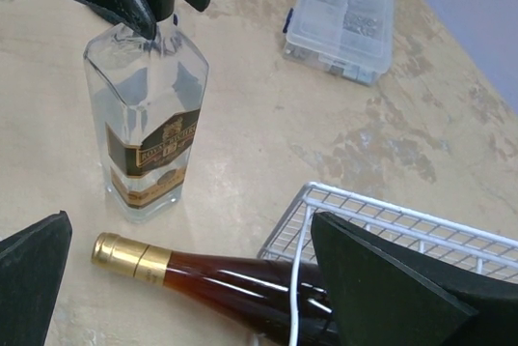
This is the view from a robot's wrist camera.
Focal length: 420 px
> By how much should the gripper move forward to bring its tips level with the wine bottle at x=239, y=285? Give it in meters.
Roughly 0.068 m
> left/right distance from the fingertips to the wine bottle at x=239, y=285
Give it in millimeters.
36 mm to the right
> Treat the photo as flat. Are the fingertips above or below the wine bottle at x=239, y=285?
Above
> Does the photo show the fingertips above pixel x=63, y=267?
Yes
